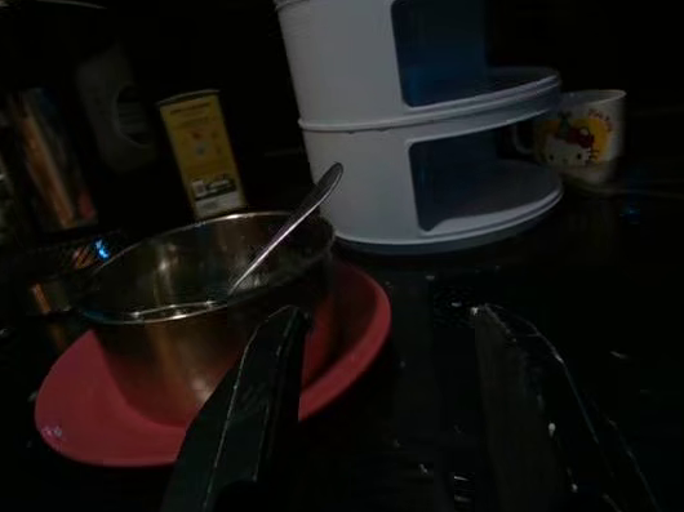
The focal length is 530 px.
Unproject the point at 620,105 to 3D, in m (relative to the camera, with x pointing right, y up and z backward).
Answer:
(0.262, 0.142, -0.488)

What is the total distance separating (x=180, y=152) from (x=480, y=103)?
14.45 inches

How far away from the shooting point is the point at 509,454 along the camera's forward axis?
83 mm

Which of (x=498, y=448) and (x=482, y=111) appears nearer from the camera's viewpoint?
(x=498, y=448)

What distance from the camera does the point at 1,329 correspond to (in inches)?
18.05

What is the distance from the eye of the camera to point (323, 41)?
40.5cm

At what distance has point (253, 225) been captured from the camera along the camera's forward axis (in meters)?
0.369

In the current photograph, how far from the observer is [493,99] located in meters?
0.394

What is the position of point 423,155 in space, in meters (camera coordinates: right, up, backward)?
(0.066, 0.082, -0.426)

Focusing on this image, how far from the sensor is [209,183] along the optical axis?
0.635 m

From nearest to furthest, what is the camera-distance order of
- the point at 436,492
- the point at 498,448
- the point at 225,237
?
the point at 498,448
the point at 436,492
the point at 225,237

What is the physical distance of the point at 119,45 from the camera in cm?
56.0

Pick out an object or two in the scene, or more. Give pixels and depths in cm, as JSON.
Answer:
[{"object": "spoon", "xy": [287, 228], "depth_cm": 33.9}]

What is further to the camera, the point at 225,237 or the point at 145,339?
the point at 225,237

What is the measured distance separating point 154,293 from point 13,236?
1.594 ft

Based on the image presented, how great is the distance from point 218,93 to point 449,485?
20.59 inches

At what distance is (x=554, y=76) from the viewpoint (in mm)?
424

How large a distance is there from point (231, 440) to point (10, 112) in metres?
0.530
